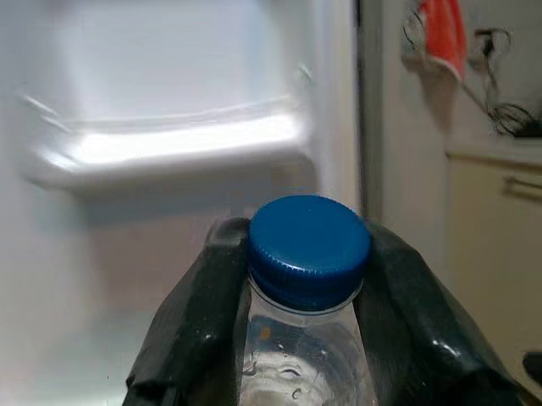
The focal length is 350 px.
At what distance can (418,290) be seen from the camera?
64mm

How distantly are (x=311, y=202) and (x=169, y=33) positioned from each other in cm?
25.4

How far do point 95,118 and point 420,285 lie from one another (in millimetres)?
283

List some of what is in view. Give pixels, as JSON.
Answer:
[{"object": "bottle", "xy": [305, 356]}]

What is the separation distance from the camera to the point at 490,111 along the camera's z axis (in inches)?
40.86

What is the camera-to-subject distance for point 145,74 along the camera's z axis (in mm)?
283

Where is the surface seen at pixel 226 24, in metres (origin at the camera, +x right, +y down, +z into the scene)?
(-0.040, -0.150, 0.290)

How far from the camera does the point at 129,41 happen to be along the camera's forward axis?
0.274m

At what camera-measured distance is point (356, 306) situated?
0.307ft

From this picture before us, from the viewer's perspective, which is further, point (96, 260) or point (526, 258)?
point (526, 258)

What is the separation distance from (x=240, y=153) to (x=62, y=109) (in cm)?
14.0

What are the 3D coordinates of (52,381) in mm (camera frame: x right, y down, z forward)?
(-217, 176, 338)

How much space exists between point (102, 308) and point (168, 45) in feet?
0.833

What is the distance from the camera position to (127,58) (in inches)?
10.88

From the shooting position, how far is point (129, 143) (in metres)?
0.282

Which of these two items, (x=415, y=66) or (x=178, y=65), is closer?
(x=178, y=65)

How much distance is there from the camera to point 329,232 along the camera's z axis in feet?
0.257

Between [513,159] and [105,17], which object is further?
[513,159]
